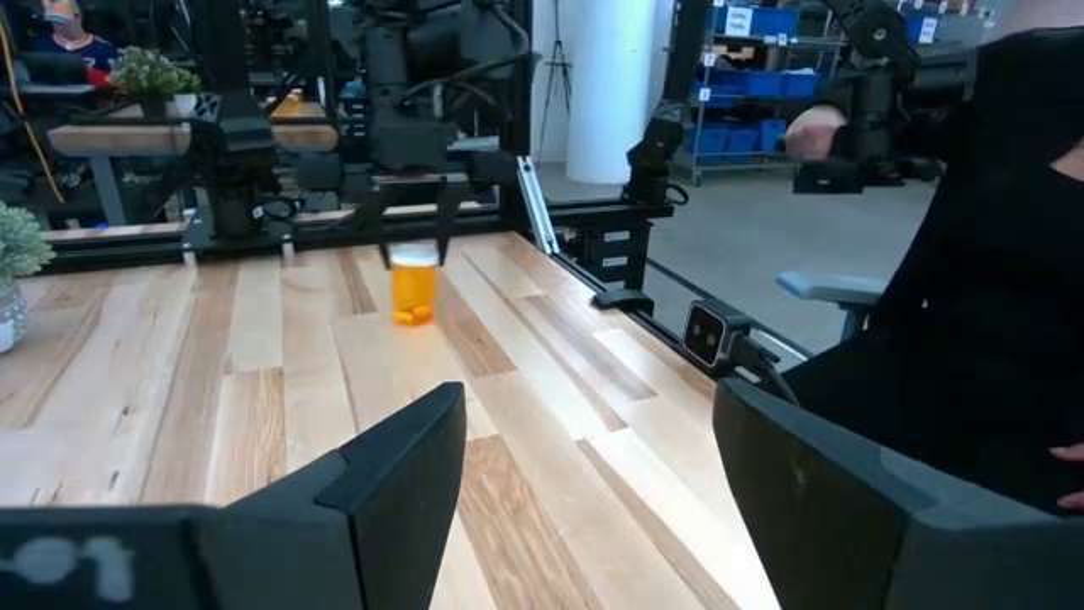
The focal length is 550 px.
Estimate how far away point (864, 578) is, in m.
0.06
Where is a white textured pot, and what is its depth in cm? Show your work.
Position in the image: (12, 304)
Edge pixels: (13, 282), (13, 346)
Apparent size = 346 - 282 = 64 px
Actual size ≈ 5.3 cm
Depth = focal length × actual size / apparent size = 550 × 5.3 / 64 = 45.5 cm
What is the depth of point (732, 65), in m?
4.21
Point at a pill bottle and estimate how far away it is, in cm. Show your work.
Position in the image: (415, 260)
Edge pixels: (414, 243), (414, 324)
Apparent size = 324 - 243 = 81 px
Actual size ≈ 7.8 cm
Depth = focal length × actual size / apparent size = 550 × 7.8 / 81 = 53.0 cm
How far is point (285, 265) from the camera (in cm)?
65.4
